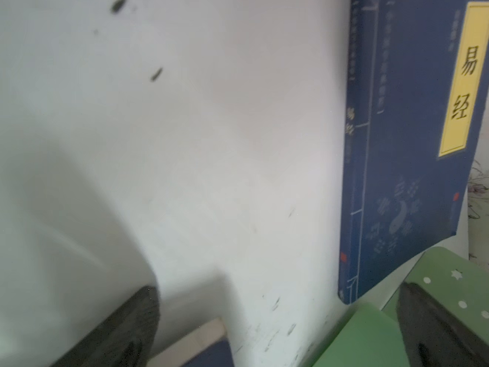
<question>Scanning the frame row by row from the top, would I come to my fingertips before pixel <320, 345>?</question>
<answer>yes</answer>
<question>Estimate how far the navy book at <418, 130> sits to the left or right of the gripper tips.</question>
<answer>8.6 cm to the right</answer>
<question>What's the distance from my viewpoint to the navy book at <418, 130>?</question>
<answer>15.6 cm</answer>
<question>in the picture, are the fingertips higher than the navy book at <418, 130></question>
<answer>no</answer>
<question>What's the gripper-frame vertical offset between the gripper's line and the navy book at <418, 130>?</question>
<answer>3.1 cm up</answer>
